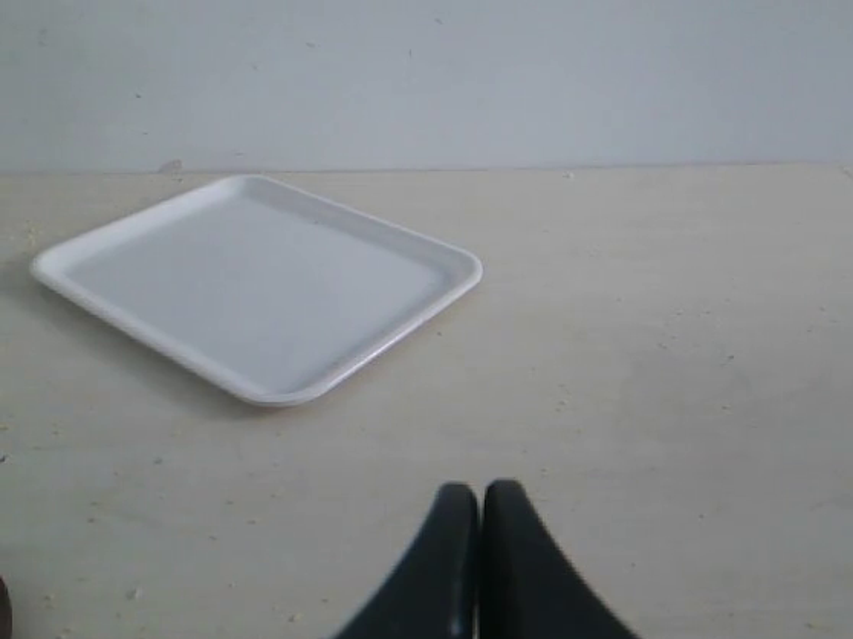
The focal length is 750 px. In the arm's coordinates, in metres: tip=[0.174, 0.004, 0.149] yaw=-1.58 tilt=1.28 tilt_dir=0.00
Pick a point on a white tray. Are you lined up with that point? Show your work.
White tray: pixel (266, 286)
Spot straight below the gripper: below the image
Offset right in the image: about -0.145 m
Offset up in the image: about 0.345 m
Image right, in the arm's axes = (cos(yaw), sin(yaw)) = (cos(-1.58), sin(-1.58)) = (-0.009, -1.000)
Image up, in the arm's axes = (-sin(yaw), cos(yaw)) = (1.000, -0.009)
Move = offset right * image right + offset up * image up = -0.145 * (-0.009, -1.000) + 0.345 * (1.000, -0.009) = (0.346, 0.142) m
Goal = tip + move = (0.174, 0.004) + (0.346, 0.142) = (0.520, 0.146) m
Length of the move = sqrt(0.346^2 + 0.142^2) = 0.374 m
Lined up (within 0.02 m)? 0.374 >= 0.02, so no
